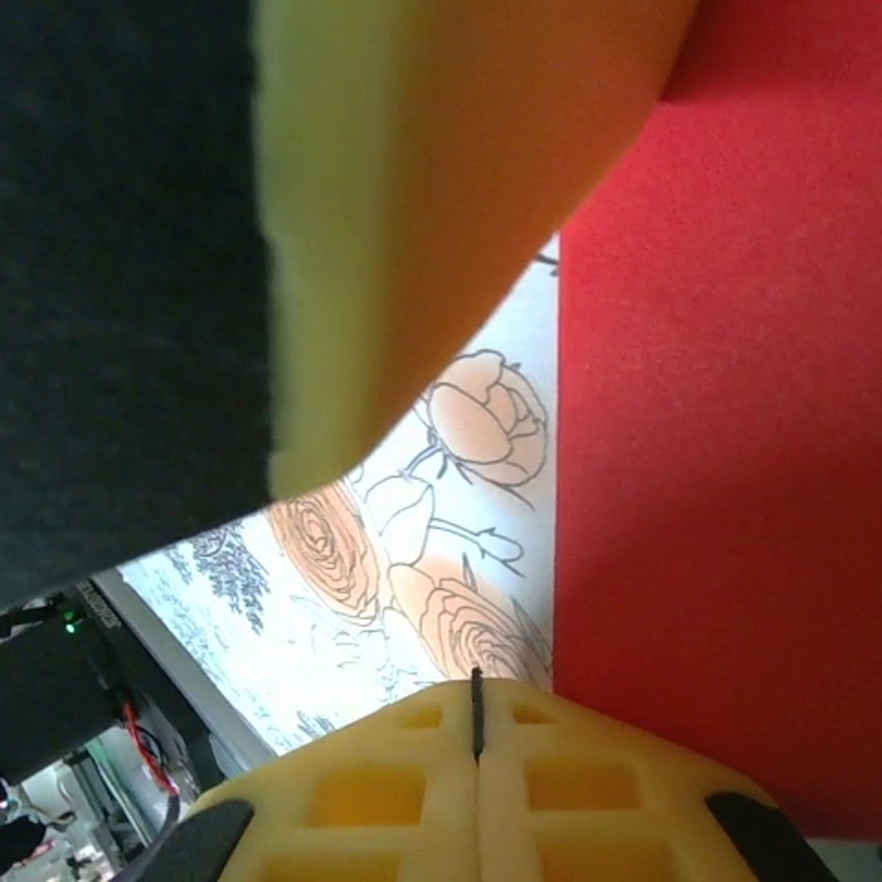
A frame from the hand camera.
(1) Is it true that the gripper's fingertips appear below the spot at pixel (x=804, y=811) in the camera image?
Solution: no
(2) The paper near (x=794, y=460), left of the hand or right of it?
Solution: right
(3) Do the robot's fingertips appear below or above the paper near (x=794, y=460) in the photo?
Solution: below
